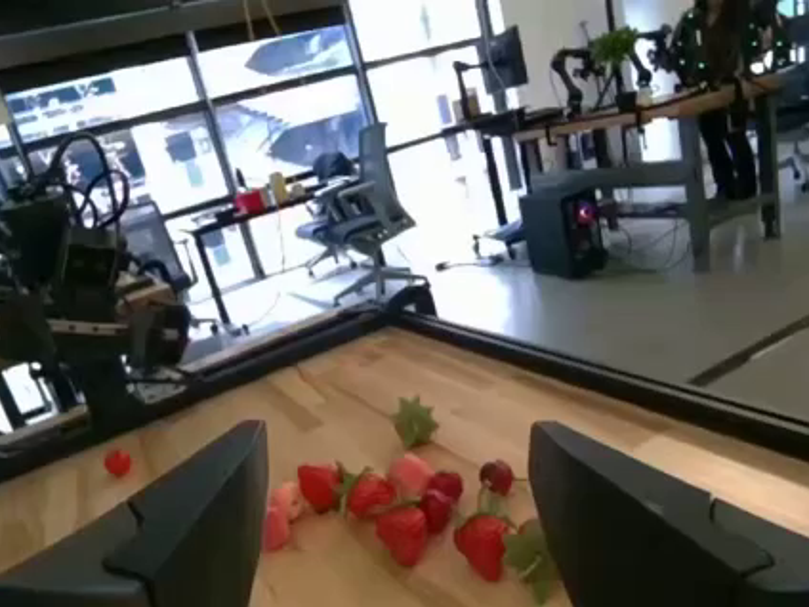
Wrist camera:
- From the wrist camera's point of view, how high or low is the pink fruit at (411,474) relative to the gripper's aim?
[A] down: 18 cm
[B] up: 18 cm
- [A]
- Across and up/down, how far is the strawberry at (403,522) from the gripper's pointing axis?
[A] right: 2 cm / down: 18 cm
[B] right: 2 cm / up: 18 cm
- [A]
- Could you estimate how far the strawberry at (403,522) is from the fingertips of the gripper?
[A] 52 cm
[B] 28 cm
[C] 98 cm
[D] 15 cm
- [B]
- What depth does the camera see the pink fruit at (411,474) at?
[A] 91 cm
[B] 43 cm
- [B]
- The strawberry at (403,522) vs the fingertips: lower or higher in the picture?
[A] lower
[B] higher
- [A]
